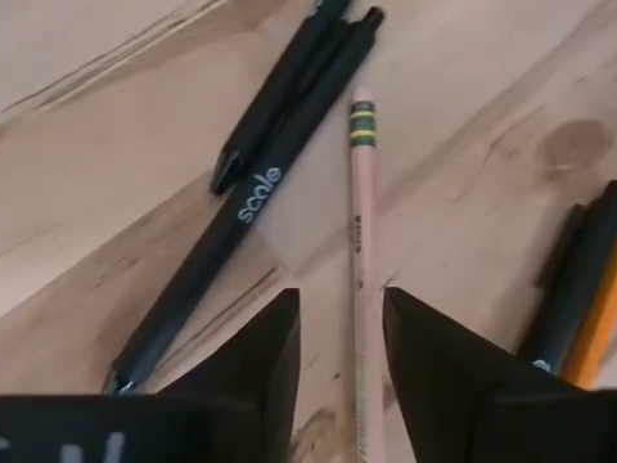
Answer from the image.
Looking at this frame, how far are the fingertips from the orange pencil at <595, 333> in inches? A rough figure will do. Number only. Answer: 3
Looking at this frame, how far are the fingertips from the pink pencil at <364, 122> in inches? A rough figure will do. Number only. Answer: 2
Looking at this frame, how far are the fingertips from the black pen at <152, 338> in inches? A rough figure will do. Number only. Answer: 2
